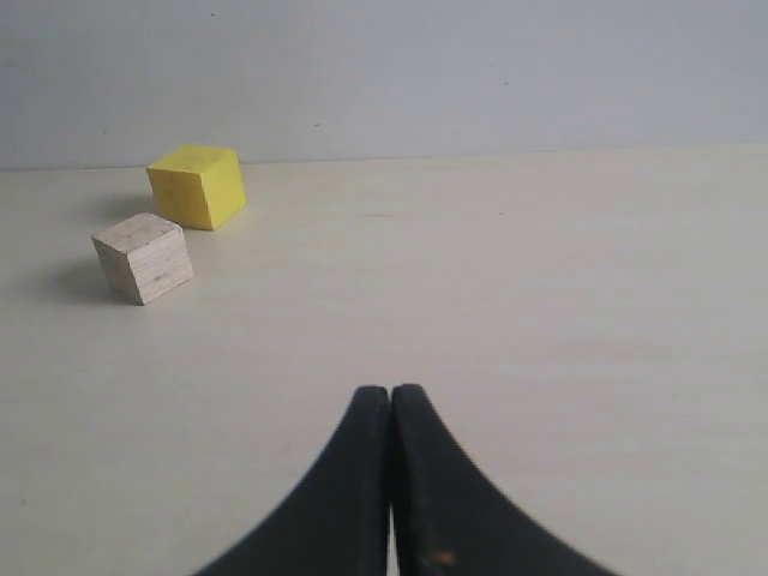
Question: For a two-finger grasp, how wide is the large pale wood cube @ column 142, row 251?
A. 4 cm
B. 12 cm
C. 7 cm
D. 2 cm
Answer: C.

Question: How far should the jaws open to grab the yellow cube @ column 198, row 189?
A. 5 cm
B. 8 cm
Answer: B.

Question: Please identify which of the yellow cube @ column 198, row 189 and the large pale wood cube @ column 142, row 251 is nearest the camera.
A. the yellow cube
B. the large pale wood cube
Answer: B.

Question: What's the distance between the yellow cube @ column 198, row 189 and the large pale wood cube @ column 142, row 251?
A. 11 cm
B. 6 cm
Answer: A.

